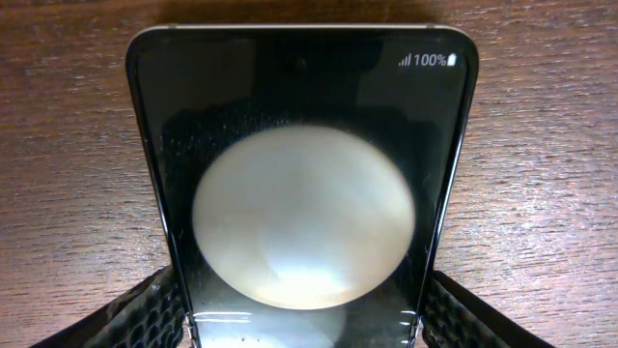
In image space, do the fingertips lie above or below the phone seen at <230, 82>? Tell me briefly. In the photo, the fingertips are below the phone seen at <230, 82>.
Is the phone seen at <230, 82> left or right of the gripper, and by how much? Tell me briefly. Should be 1.5 centimetres to the left.
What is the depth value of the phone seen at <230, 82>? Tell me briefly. Roughly 6.5 centimetres.
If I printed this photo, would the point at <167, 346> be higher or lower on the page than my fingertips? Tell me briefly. In the photo, the point at <167, 346> appears lower than the fingertips.
